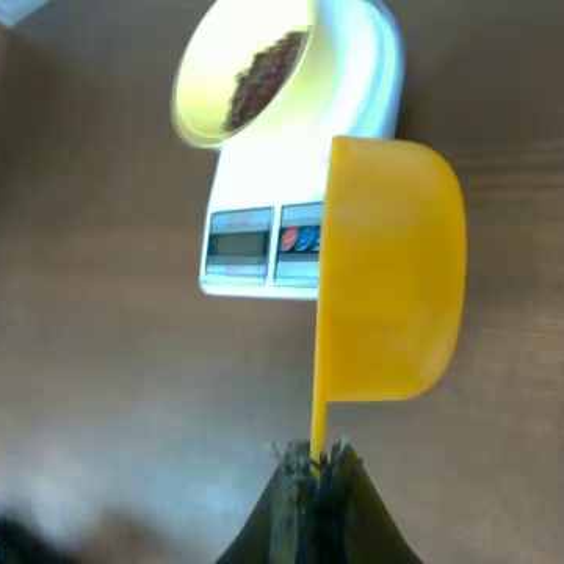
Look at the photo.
Along its longest axis, how long is the small yellow scoop at pixel (392, 221)?
=> 5.6 centimeters
what depth is the pale yellow bowl at pixel (243, 24) at
=> 35.2 centimeters
How long would a straight line from the small yellow scoop at pixel (392, 221) to the white scale at pixel (267, 193) be?
=> 27.0 centimeters
